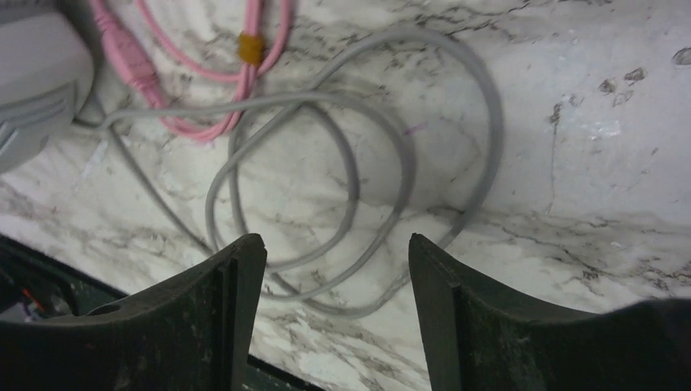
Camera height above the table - 5.4 inches
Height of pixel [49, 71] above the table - 1.6 inches
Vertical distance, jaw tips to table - 1.3 inches
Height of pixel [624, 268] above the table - 0.0 inches
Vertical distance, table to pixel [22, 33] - 1.6 inches
